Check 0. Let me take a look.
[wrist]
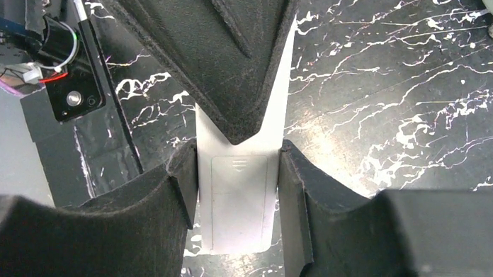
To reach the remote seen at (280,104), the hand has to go right.
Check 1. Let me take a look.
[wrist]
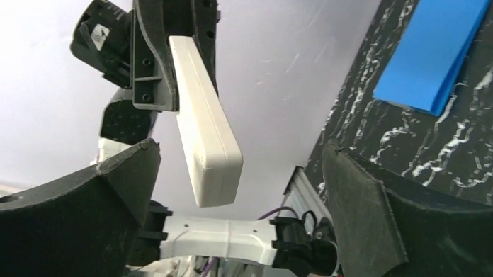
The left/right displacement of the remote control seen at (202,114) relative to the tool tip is 0.8 in left.
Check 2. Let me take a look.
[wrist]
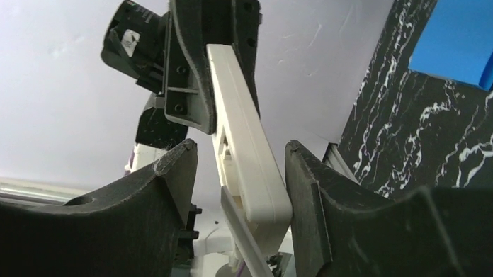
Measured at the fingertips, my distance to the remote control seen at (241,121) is 0.5 in.
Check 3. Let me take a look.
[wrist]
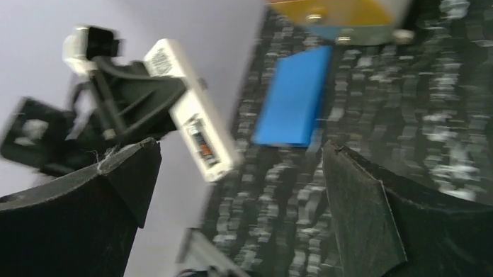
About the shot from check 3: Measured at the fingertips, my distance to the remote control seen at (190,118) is 5.8 in.
